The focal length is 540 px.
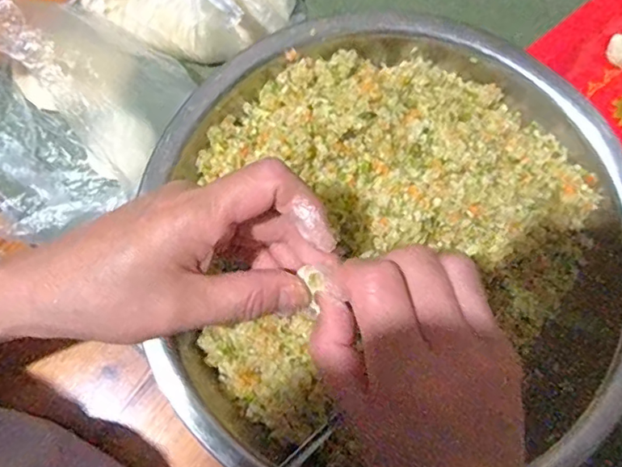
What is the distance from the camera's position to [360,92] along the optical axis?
0.998 feet

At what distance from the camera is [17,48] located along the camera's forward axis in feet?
0.996

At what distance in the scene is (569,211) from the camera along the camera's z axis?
0.328 meters

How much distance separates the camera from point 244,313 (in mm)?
233

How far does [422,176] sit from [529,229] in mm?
69

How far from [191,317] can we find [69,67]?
17.8 cm

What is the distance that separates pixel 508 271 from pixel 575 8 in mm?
223

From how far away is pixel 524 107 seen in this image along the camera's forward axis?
0.347m

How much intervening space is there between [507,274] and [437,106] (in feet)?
0.358

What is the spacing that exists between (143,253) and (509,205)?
0.195 metres

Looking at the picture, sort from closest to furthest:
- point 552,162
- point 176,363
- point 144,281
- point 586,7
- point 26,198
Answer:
point 144,281
point 176,363
point 552,162
point 26,198
point 586,7

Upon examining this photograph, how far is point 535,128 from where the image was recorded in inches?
13.55

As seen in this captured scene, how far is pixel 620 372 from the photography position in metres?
0.289

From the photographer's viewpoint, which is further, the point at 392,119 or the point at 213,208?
the point at 392,119

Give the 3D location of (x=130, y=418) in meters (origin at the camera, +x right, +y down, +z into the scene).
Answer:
(-0.119, 0.122, 0.350)

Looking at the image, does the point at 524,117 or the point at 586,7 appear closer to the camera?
the point at 524,117

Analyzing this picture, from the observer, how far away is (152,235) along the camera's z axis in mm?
212

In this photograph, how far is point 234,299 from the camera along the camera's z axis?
23.0 centimetres

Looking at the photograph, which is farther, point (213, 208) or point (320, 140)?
point (320, 140)

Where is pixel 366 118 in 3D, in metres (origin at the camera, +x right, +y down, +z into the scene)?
(0.030, -0.062, 0.292)

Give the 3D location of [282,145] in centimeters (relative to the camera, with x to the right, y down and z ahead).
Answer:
(-1.6, -5.0, 30.3)

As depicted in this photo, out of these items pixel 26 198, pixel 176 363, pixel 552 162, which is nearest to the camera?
pixel 176 363
